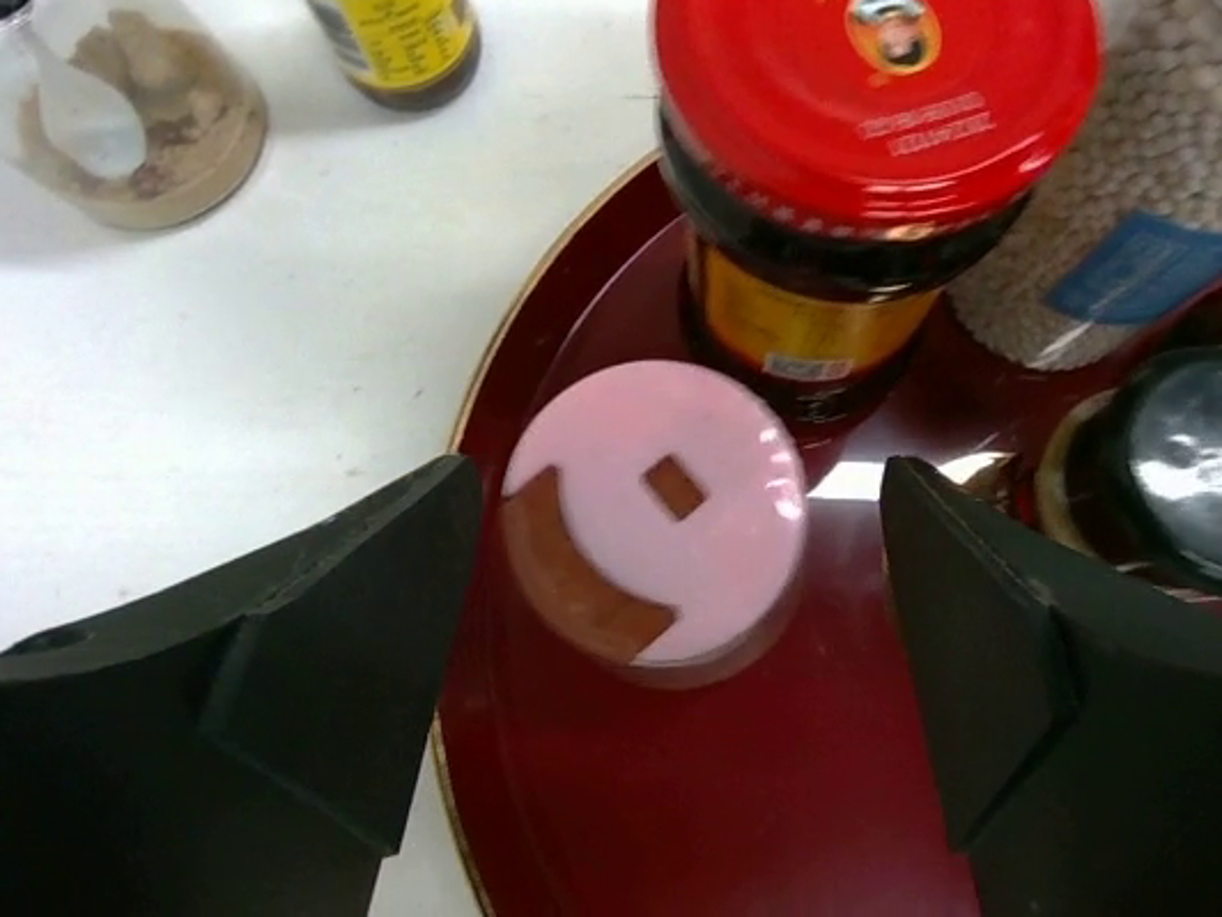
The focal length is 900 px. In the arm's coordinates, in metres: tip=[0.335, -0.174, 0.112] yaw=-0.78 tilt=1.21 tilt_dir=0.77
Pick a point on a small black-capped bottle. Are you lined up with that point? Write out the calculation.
Small black-capped bottle: pixel (1197, 465)
Where the gripper would land if lowered straight down: (675, 478)
Offset right in the image ≈ 0.082 m
Offset up in the image ≈ 0.000 m
Image right, in the arm's axes = (cos(yaw), sin(yaw)) = (cos(-0.78), sin(-0.78)) = (0.711, -0.703)
Image up, in the arm's axes = (-sin(yaw), cos(yaw)) = (0.703, 0.711)
Move = offset right * image right + offset up * image up = 0.082 * (0.711, -0.703) + 0.000 * (0.703, 0.711) = (0.058, -0.058) m
New position = tip + move = (0.335, -0.174) + (0.058, -0.058) = (0.393, -0.232) m
Distance to move = sqrt(0.058^2 + (-0.058)^2) = 0.082 m
Lined up (within 0.02 m)? 0.082 >= 0.02, so no
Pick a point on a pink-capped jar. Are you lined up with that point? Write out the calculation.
Pink-capped jar: pixel (655, 515)
Where the gripper would land if lowered straight down: (675, 478)
Offset right in the image ≈ -0.003 m
Offset up in the image ≈ -0.008 m
Image right, in the arm's axes = (cos(yaw), sin(yaw)) = (cos(-0.78), sin(-0.78)) = (0.711, -0.703)
Image up, in the arm's axes = (-sin(yaw), cos(yaw)) = (0.703, 0.711)
Move = offset right * image right + offset up * image up = -0.003 * (0.711, -0.703) + (-0.008) * (0.703, 0.711) = (-0.008, -0.004) m
New position = tip + move = (0.335, -0.174) + (-0.008, -0.004) = (0.327, -0.178) m
Distance to move = sqrt((-0.008)^2 + (-0.004)^2) = 0.009 m
Lined up (within 0.02 m)? 0.009 < 0.02, so yes
